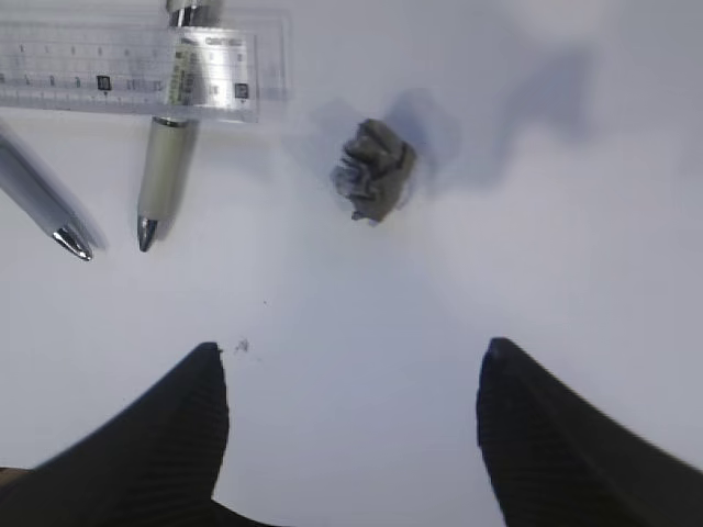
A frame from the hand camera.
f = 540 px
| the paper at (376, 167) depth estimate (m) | 0.170 |
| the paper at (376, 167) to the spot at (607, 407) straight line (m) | 0.132 |
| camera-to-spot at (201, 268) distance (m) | 0.221 |
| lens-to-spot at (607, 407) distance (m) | 0.209 |
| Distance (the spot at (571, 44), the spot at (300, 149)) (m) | 0.096 |
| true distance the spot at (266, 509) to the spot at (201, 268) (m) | 0.124 |
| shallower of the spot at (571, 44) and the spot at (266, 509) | spot at (571, 44) |
